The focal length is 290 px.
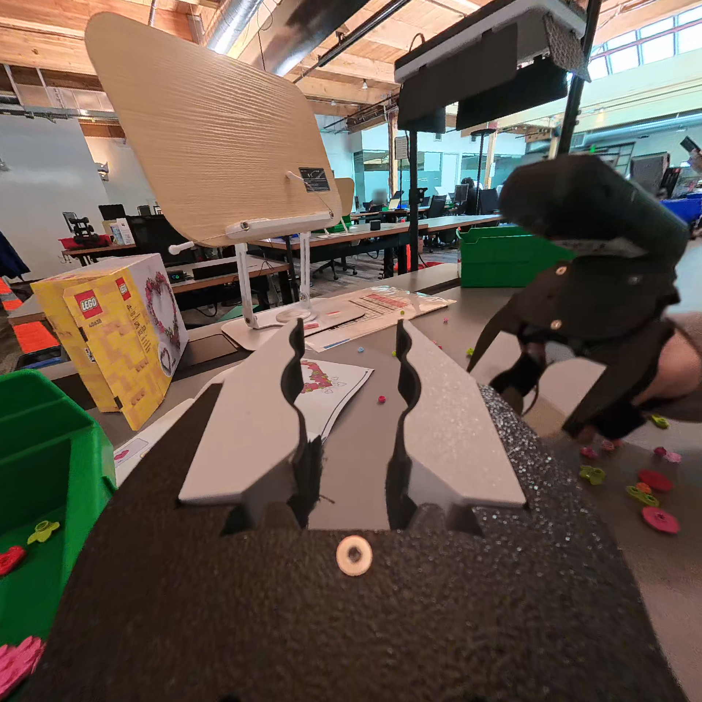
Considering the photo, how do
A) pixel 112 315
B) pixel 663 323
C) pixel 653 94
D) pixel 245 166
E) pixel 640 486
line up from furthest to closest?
pixel 653 94 → pixel 245 166 → pixel 112 315 → pixel 640 486 → pixel 663 323

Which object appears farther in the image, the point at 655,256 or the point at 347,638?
the point at 655,256

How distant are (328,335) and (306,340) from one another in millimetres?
35

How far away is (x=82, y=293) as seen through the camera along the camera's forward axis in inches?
9.35

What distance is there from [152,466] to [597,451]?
0.28 metres

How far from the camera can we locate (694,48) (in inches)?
174.70

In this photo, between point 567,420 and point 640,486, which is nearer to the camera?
point 567,420

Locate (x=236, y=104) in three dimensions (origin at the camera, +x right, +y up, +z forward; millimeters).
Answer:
(-157, 338, 403)

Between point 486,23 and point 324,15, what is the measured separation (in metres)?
3.51

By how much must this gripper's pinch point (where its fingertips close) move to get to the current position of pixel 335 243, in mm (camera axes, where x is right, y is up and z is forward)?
(-100, 694, 1787)

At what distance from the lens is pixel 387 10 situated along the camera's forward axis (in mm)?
3531

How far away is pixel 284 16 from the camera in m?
3.15

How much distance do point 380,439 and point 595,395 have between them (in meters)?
0.15

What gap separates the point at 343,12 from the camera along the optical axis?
256.6cm

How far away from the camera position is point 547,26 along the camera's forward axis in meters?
0.42

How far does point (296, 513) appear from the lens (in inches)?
7.69

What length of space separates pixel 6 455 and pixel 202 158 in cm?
35.0

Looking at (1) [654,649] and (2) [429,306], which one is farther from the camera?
(2) [429,306]

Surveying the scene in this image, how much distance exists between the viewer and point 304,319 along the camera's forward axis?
510 mm

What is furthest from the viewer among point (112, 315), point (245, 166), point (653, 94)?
point (653, 94)

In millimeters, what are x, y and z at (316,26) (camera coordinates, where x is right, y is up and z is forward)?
(-348, 3238, 2935)

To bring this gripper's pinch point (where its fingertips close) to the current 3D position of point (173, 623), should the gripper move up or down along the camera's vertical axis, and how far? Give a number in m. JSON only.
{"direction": "down", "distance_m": 0.054}

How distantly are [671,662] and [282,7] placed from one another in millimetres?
4823

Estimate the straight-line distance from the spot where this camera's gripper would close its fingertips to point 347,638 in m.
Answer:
0.12

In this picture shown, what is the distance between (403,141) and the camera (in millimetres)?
4865

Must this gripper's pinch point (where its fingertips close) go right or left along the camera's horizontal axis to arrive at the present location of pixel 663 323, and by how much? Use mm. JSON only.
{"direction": "right", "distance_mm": 155}

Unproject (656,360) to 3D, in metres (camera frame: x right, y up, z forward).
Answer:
(0.150, -0.005, 0.144)
